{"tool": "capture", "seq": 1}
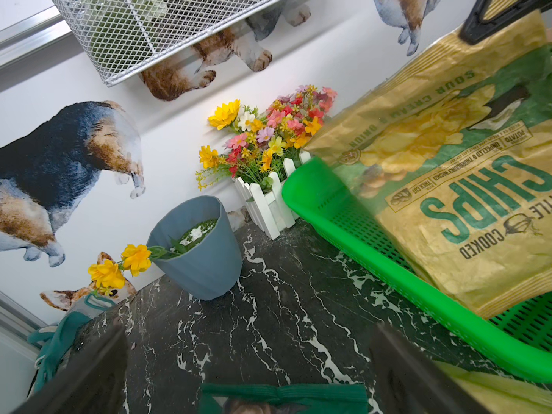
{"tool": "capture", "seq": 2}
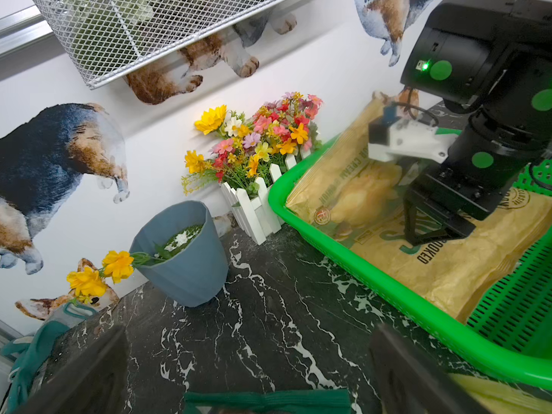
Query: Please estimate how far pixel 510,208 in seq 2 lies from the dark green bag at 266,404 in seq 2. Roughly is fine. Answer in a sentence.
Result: They're about 364 mm apart.
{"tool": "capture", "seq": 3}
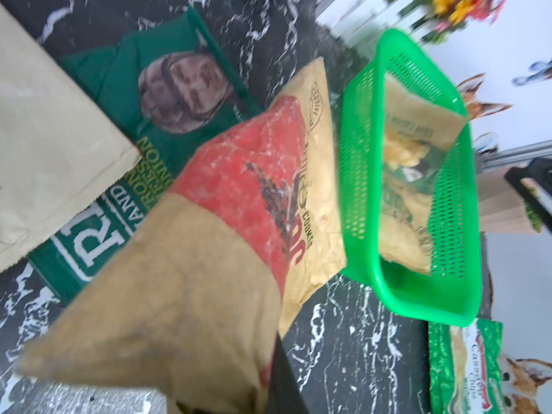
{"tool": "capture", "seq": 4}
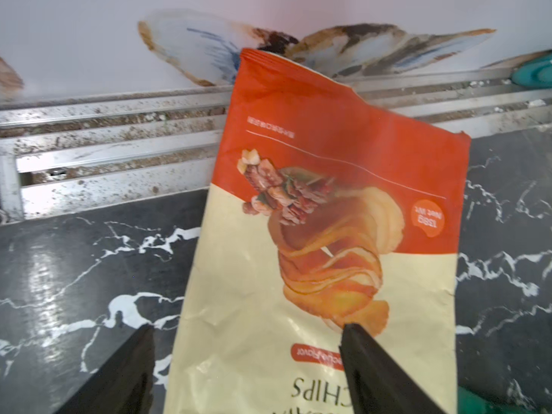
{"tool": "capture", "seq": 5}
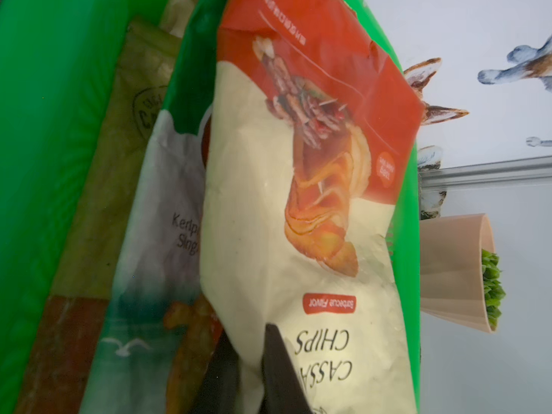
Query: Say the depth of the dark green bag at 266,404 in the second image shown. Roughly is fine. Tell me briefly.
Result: Maybe 281 mm.
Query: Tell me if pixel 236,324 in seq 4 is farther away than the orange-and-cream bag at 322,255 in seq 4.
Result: no
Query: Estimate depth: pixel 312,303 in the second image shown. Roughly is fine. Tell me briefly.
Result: Maybe 374 mm.
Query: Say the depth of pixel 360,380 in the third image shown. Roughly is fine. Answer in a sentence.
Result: The camera is 394 mm from pixel 360,380 in the third image shown.
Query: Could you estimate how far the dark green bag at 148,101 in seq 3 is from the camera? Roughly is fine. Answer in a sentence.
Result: The depth is 232 mm.
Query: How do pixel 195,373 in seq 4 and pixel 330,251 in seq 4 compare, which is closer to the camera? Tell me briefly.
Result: Should be pixel 195,373 in seq 4.
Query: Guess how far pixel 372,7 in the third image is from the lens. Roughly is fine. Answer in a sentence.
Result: I'd estimate 401 mm.
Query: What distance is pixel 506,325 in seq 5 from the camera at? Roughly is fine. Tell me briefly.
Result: Depth: 510 mm.
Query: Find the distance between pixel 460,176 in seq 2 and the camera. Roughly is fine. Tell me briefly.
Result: Looks like 261 mm.
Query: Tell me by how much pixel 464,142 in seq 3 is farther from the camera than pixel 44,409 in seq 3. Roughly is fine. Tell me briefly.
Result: About 304 mm further away.
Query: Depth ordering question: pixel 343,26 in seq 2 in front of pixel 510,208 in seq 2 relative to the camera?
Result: no
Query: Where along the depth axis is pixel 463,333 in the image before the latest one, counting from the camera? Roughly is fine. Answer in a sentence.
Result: The depth is 234 mm.
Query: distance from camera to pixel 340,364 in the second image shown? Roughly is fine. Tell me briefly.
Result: Around 310 mm.
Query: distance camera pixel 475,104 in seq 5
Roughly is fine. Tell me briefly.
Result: Approximately 422 mm.
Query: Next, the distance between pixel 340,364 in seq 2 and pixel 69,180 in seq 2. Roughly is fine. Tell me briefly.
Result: Around 477 mm.
